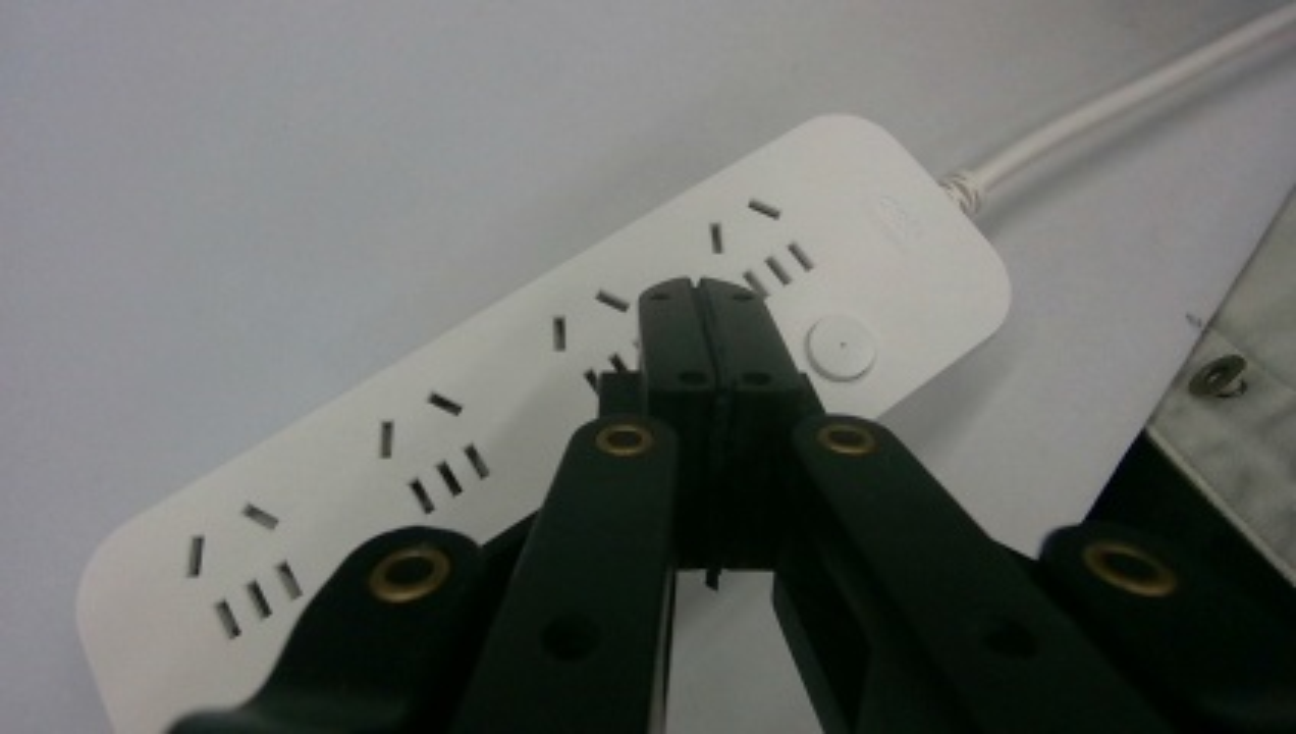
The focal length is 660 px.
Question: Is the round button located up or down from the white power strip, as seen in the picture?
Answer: down

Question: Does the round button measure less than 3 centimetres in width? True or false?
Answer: True

